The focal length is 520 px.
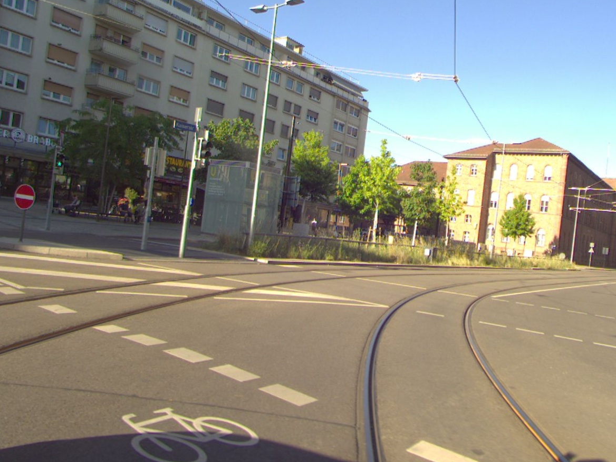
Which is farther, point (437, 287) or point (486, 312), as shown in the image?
point (437, 287)

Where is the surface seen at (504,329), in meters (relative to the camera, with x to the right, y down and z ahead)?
(3.81, 1.84, 9.72)

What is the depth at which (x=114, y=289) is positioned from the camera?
9.80 meters

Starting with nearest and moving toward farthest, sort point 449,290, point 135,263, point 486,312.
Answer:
point 486,312
point 135,263
point 449,290

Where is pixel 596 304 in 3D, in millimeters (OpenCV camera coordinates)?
(10104, 2496, 17167)

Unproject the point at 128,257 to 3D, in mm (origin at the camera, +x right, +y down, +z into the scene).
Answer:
(-5139, 728, 15940)

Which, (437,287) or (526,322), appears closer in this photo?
(526,322)

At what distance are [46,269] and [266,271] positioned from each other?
20.8 feet

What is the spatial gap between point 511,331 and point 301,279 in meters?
6.71

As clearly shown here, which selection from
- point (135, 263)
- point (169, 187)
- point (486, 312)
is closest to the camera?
point (486, 312)

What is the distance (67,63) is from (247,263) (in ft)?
112

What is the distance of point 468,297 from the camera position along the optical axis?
48.5 feet

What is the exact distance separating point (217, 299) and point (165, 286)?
5.17ft

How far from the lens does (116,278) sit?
1118 cm

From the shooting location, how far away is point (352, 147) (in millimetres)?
73112

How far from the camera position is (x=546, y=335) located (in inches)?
377

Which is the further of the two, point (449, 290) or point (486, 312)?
point (449, 290)

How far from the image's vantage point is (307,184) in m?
38.3

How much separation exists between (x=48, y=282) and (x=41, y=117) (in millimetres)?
38021

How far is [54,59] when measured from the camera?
43267 millimetres

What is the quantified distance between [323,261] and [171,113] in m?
35.3

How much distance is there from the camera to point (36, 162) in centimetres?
4155

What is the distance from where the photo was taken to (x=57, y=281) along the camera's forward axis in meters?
9.92
